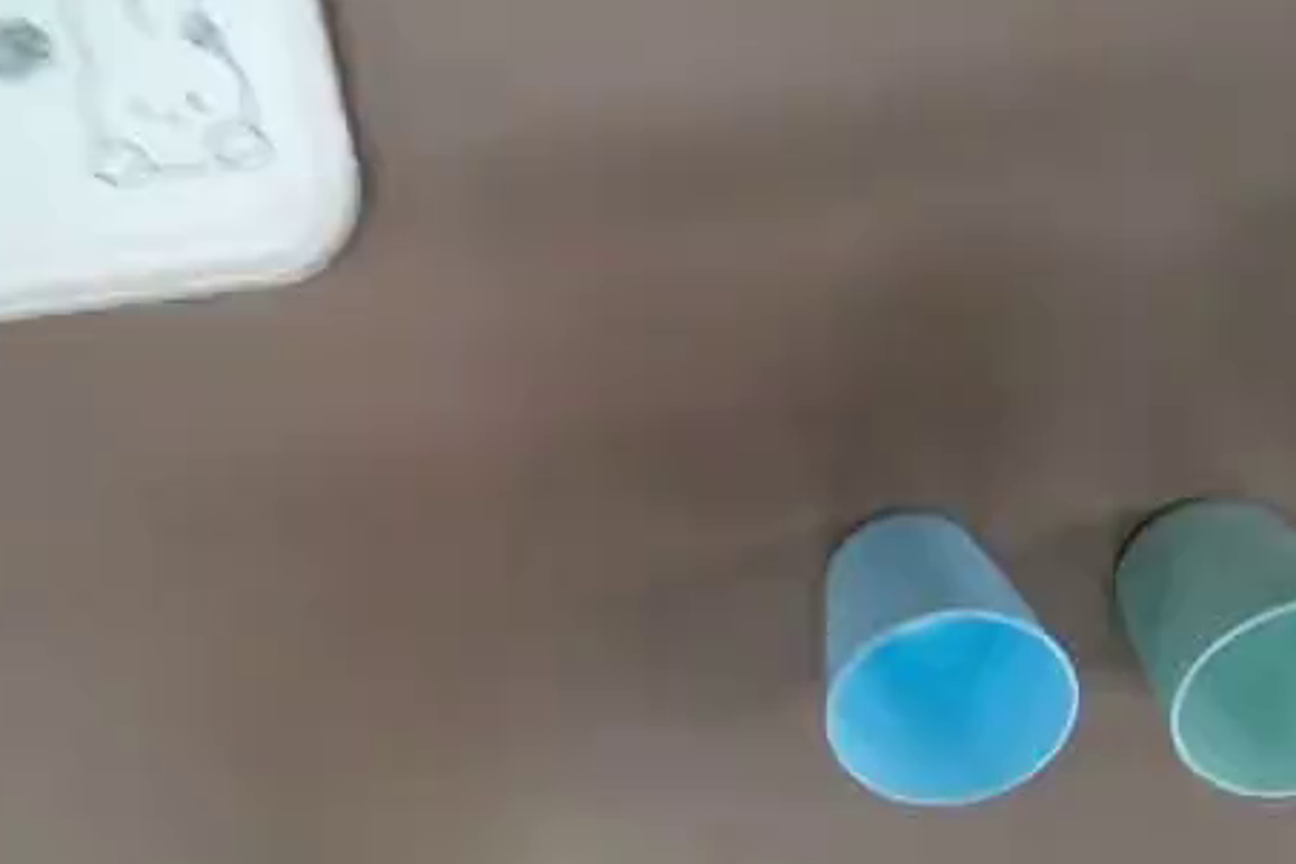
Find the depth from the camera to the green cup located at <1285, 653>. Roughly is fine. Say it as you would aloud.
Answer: Thirty-eight centimetres
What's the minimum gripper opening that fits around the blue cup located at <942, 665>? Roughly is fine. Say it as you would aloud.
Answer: Seven centimetres
